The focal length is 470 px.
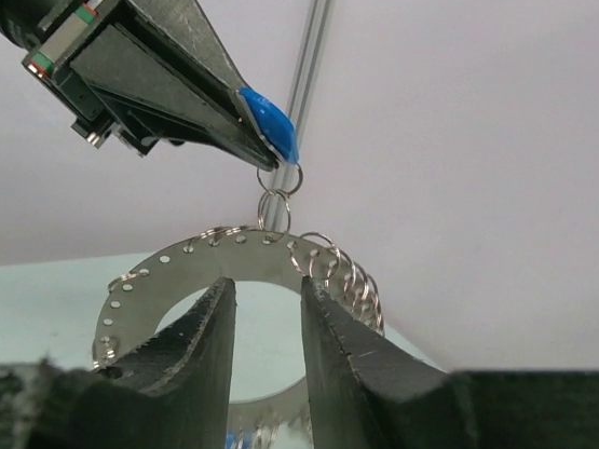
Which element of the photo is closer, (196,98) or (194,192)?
(196,98)

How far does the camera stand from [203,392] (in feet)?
0.248

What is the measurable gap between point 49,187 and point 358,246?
513mm

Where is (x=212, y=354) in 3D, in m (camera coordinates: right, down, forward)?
(-0.017, 0.025, 0.088)

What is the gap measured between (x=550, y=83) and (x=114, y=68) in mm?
544

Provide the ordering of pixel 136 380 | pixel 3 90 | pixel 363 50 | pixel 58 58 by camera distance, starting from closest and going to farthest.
pixel 136 380 → pixel 58 58 → pixel 3 90 → pixel 363 50

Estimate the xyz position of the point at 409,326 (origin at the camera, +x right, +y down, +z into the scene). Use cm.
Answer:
(16.9, 15.9, 73.0)

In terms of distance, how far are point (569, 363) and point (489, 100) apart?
335 millimetres

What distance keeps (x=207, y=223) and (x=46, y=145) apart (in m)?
0.333

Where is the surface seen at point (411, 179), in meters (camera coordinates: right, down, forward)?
(0.169, -0.068, 0.718)

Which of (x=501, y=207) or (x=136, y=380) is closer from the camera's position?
(x=136, y=380)

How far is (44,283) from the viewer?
61.8 centimetres

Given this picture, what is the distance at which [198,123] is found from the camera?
16.8 centimetres

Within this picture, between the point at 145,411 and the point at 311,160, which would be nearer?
the point at 145,411

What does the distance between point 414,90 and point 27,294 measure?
61.6 cm

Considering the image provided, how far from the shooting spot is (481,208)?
632 mm

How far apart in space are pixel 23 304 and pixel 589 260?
680 millimetres

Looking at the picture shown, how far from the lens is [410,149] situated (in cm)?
71.6

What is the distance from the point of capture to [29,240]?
0.714 m

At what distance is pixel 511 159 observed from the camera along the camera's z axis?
0.600 metres

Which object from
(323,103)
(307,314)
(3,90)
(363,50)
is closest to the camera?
(307,314)

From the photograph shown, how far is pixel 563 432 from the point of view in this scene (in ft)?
0.106

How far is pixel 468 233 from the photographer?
64.8cm
